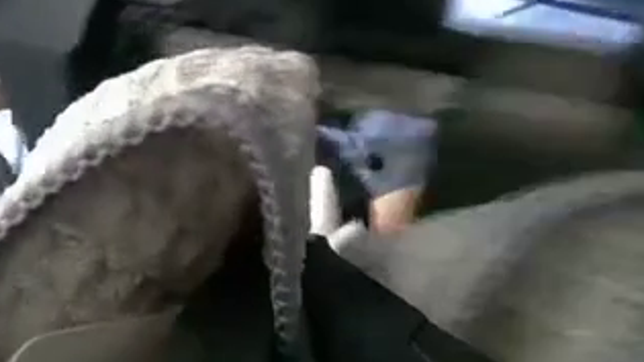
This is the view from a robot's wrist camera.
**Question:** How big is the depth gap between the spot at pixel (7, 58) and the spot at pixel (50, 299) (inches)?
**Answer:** 2.3 inches.

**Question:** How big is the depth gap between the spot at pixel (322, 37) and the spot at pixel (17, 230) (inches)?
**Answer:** 2.7 inches.

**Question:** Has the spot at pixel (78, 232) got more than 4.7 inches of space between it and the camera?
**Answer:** No.

